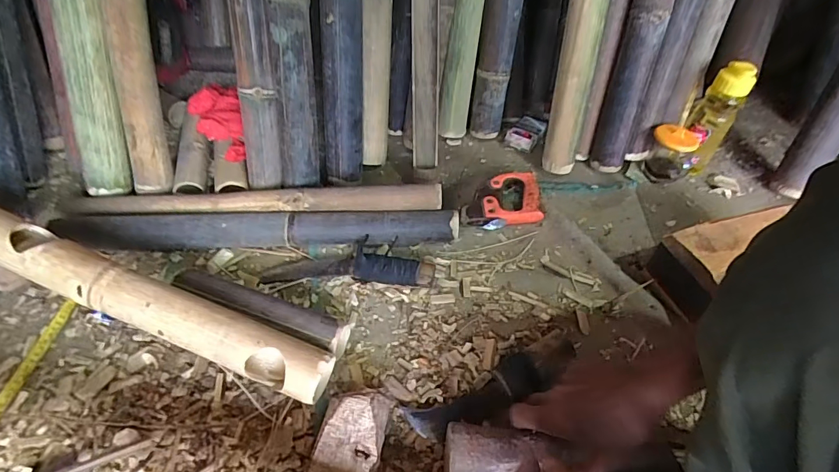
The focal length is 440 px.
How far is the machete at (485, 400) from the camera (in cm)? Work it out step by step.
Edge pixels: (414, 431), (574, 349)
True size ≈ 23.4 cm
Size in the image = √((574 − 414)² + (431 − 349)²) = 180 px
Distance = focal length × true size / size in the image = 440 × 23.4 / 180 = 57.2 cm
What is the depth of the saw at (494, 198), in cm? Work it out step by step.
Edge pixels: (460, 219), (544, 212)
True size ≈ 15.6 cm
Size in the image = √((544 − 460)² + (219 − 212)²) = 84 px
Distance = focal length × true size / size in the image = 440 × 15.6 / 84 = 81.7 cm
